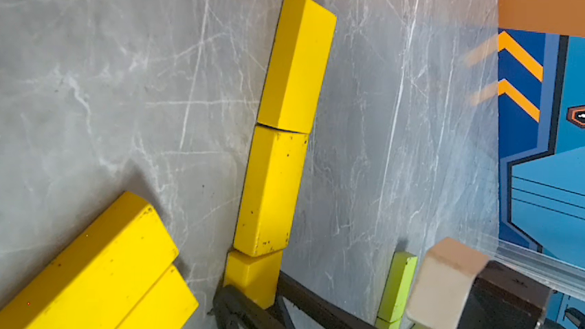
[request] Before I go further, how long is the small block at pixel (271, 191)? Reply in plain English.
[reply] 5.9 cm.
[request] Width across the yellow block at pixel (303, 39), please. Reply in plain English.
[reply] Around 2.9 cm, I'd say.
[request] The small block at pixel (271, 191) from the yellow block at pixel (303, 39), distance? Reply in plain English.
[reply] About 7.1 cm apart.
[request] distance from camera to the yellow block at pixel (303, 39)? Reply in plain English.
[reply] Maybe 22.3 cm.
